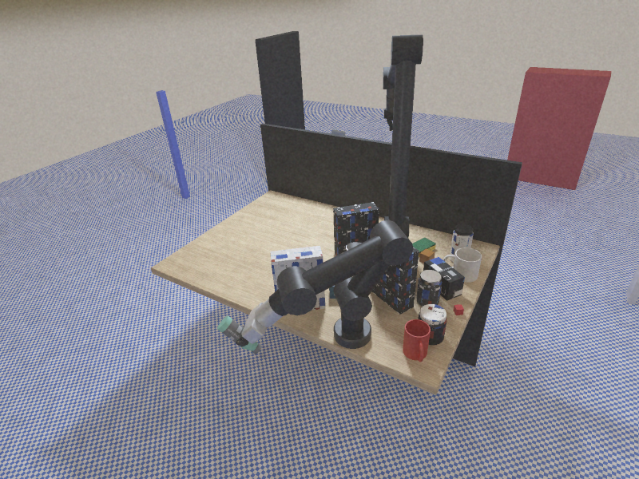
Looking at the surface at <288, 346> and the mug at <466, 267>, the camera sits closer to the mug at <466, 267>.
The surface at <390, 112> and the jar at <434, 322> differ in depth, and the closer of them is the jar at <434, 322>.
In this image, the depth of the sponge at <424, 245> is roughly 1.60 meters.
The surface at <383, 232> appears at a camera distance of 1.08 meters.
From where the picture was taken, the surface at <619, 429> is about 1.69 meters away.
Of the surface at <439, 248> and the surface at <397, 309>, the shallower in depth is the surface at <397, 309>.
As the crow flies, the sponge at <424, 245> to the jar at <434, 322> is 0.50 meters.
